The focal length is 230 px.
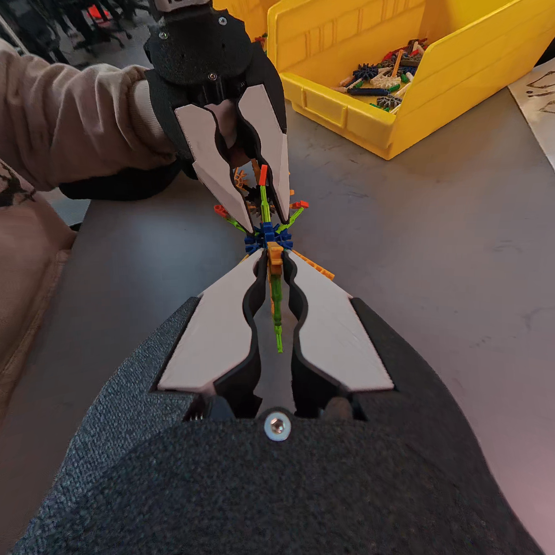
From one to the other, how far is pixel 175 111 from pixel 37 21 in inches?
154.31

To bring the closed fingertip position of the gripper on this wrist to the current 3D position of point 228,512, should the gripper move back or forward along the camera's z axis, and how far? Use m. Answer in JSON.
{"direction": "back", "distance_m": 0.112}

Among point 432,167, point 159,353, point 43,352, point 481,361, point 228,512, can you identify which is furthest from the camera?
point 432,167

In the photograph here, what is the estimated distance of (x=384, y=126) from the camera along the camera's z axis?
22.6cm

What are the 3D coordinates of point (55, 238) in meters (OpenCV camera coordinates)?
(-0.249, -0.044, 0.261)

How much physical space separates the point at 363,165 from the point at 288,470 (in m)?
0.30

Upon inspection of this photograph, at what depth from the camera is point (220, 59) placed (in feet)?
0.55

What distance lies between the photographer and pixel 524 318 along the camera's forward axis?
0.17m

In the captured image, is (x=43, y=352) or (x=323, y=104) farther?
(x=323, y=104)

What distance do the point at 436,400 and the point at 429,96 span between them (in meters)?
0.28

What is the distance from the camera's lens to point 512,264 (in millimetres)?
187

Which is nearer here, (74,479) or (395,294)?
(74,479)

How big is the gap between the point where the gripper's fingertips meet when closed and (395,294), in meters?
0.11

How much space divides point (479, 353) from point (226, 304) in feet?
0.58

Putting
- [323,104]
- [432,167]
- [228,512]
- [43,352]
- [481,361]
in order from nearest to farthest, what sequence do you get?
[228,512]
[481,361]
[43,352]
[432,167]
[323,104]

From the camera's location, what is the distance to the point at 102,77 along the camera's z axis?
234 millimetres

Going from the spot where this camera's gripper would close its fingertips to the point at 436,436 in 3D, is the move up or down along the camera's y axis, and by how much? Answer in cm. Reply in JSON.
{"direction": "down", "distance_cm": 5.1}

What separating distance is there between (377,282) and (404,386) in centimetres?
14.3

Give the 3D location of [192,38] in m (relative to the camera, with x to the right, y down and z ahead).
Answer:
(-0.061, -0.169, 0.165)

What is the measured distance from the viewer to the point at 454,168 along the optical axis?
0.25 m

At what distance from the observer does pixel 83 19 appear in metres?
3.07

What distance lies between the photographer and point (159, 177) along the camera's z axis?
11.84 inches

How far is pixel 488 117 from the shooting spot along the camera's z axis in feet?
0.93

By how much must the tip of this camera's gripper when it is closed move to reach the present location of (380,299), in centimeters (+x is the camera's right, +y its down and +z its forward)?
(8.3, 3.2, 3.6)

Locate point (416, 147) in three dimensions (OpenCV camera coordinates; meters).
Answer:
(0.164, -0.153, 0.274)

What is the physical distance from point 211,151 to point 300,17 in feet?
0.90

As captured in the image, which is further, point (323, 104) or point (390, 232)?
point (323, 104)
